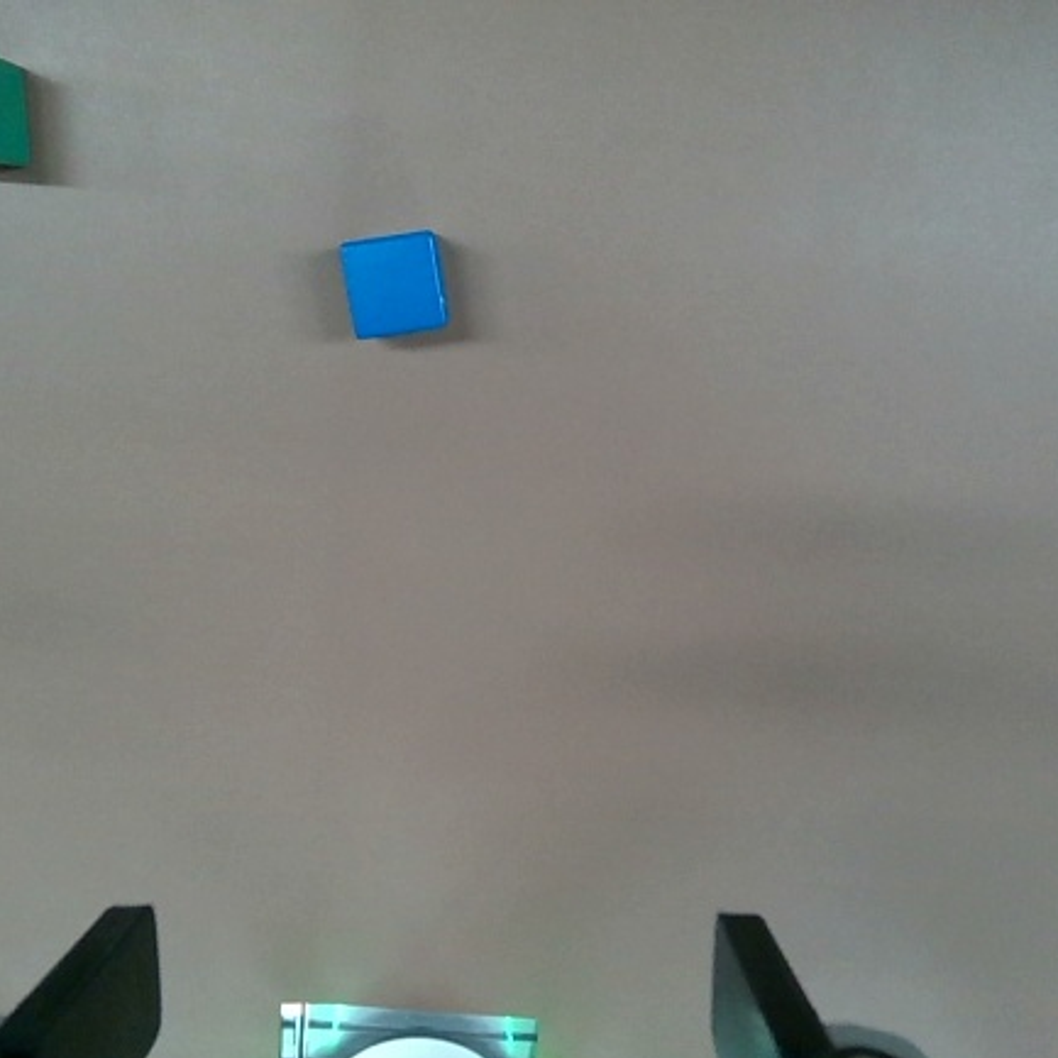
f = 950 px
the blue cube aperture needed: 5 centimetres
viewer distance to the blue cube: 50 centimetres
